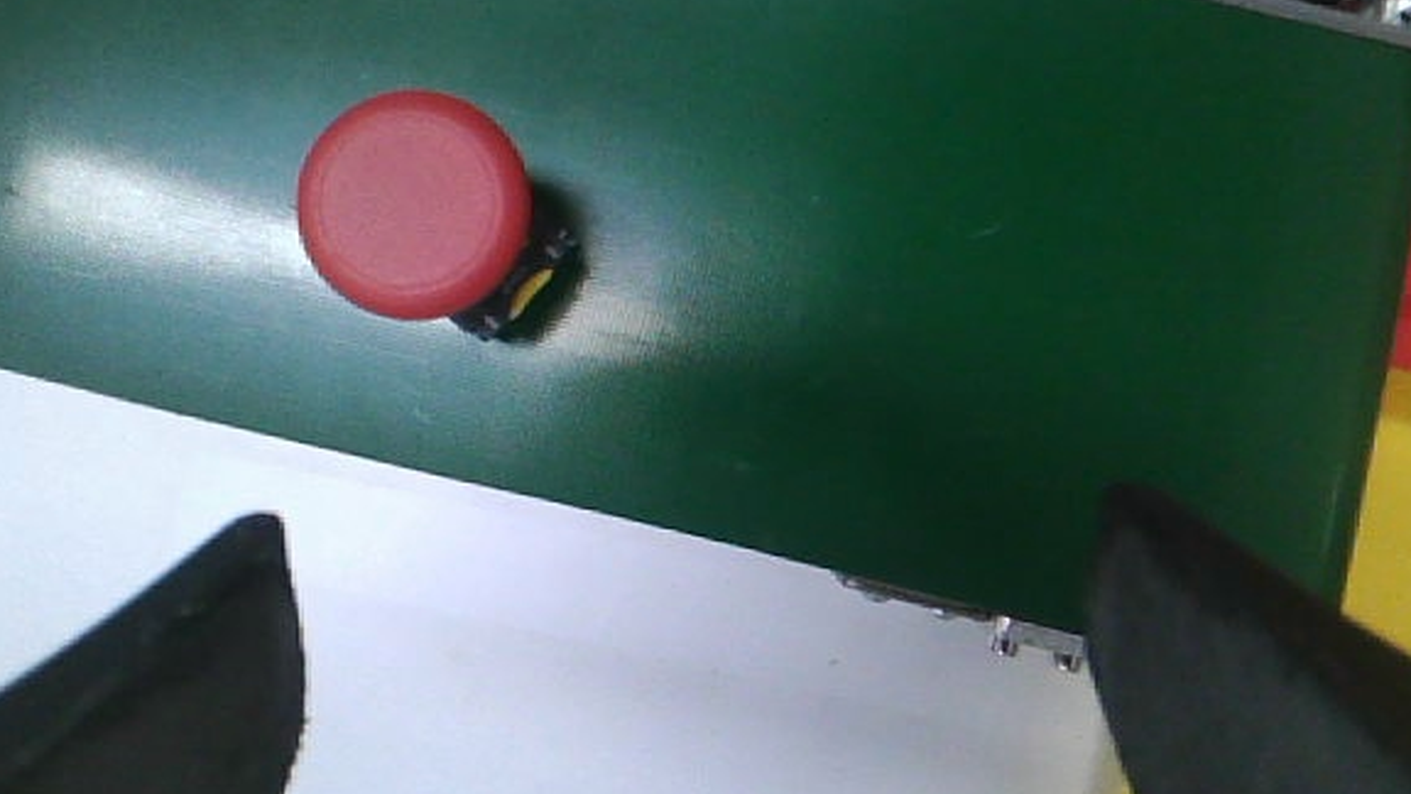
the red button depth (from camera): 191 millimetres.
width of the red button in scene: 36 millimetres.
